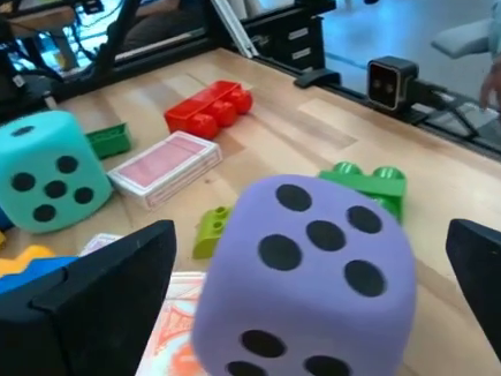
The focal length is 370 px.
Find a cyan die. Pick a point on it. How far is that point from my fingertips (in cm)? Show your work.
Where the fingertips would meet: at (318, 238), depth ≈ 11.0 cm
Cyan die: at (39, 165), depth ≈ 29.5 cm
Ahead = object depth - fingertip depth = 29.5 - 11.0 = 18.5 cm
Right of the fingertips ≈ -20.5 cm
Down from the fingertips ≈ -2.5 cm
Total distance = √(ahead² + right² + down²) = √(18.5² + (-20.5)² + (-2.5)²) = 27.7 cm
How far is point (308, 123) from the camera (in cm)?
41.2
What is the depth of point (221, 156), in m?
0.375
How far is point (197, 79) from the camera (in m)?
0.590
